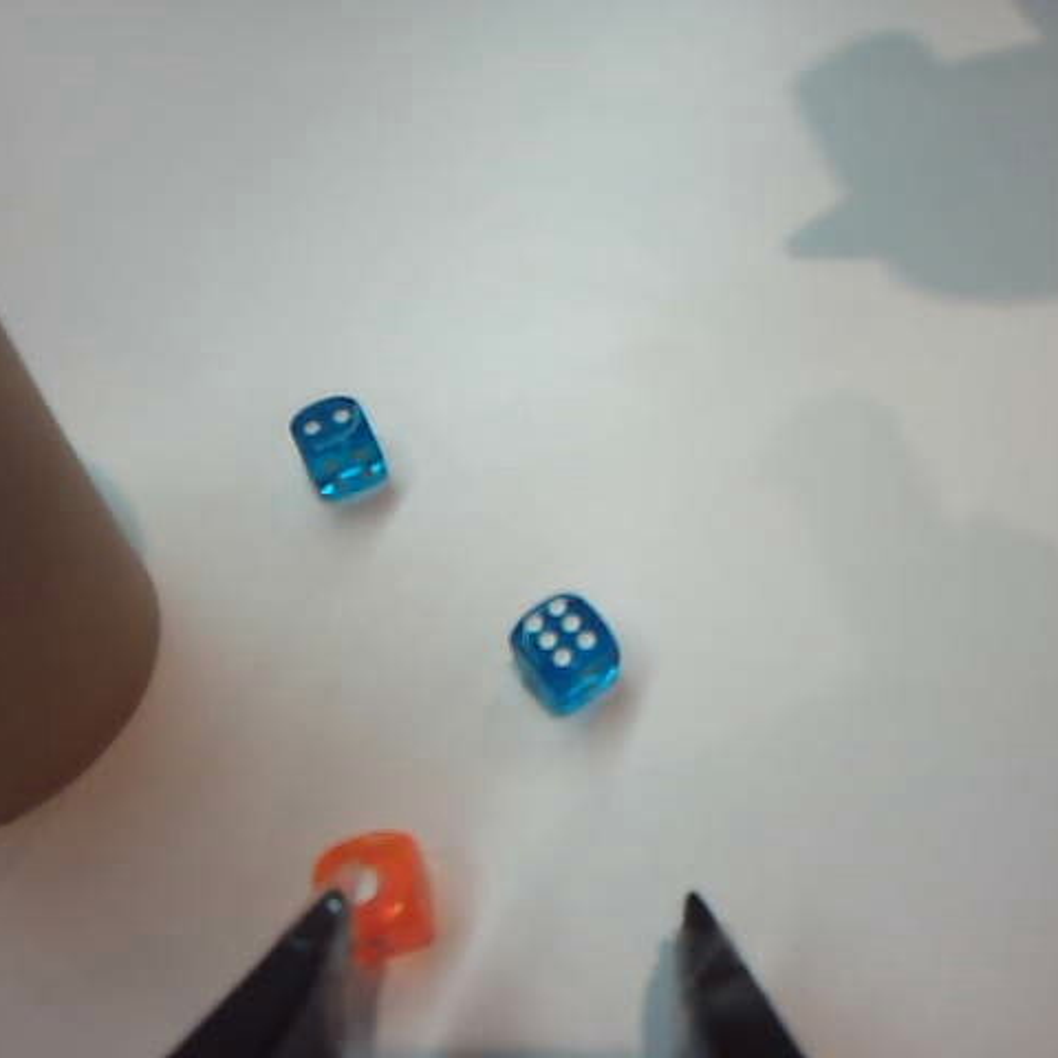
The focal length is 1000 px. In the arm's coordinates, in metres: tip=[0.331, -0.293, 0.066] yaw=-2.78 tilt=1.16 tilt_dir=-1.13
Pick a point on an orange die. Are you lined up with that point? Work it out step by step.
Orange die: at (380, 893)
Going straight down, the gripper lands at: (567, 1005)
Offset right in the image ≈ -0.020 m
Offset up in the image ≈ 0.010 m
Image right, in the arm's axes = (cos(yaw), sin(yaw)) = (cos(-2.78), sin(-2.78)) = (-0.935, -0.354)
Image up, in the arm's axes = (-sin(yaw), cos(yaw)) = (0.354, -0.935)
Move = offset right × image right + offset up × image up = -0.020 × (-0.935, -0.354) + 0.010 × (0.354, -0.935) = (0.022, -0.002) m
Target = tip + move = (0.331, -0.293) + (0.022, -0.002) = (0.353, -0.295) m
Distance to move = √(0.022² + (-0.002)²) = 0.022 m
Lined up (within 0.02 m)? 0.022 ≥ 0.02, so no
